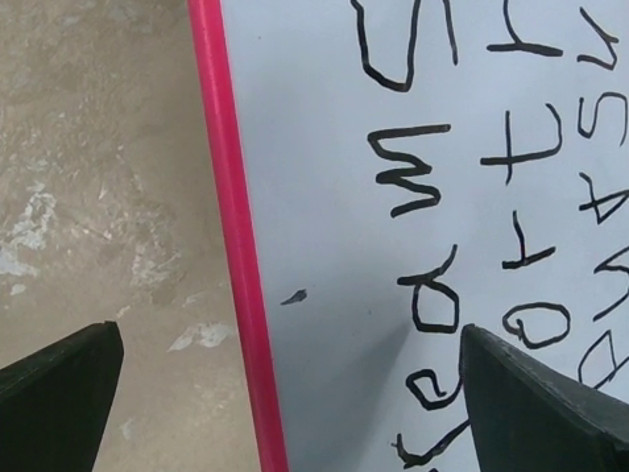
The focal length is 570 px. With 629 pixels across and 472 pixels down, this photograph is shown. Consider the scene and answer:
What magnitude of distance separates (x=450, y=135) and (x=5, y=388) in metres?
0.134

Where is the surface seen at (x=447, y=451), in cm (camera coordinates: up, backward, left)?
(-7.1, -18.4, -4.4)

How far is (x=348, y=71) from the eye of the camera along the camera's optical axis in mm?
144

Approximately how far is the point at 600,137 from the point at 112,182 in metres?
0.235

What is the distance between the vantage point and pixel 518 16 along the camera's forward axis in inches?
7.60

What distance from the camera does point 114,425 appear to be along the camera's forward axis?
0.320 meters

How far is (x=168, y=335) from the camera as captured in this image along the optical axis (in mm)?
315

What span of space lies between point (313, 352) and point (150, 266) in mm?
187

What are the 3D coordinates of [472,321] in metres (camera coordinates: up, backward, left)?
(-0.028, -0.188, -0.053)

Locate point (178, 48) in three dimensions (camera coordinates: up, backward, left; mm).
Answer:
(96, -290, 69)

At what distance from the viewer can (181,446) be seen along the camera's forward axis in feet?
1.078

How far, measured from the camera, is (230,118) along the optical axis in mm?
122

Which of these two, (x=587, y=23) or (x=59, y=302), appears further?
(x=59, y=302)

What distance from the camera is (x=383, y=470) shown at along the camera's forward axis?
6.45 inches

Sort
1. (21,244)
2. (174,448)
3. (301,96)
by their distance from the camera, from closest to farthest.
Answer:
(301,96), (21,244), (174,448)

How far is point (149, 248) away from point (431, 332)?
182 mm

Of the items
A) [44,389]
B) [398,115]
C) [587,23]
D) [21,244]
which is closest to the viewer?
[44,389]

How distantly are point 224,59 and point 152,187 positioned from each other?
7.54 inches

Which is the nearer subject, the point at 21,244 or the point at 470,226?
the point at 470,226

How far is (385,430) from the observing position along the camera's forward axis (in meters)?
0.163

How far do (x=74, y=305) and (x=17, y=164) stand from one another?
3.09 inches

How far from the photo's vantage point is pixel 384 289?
0.158 meters
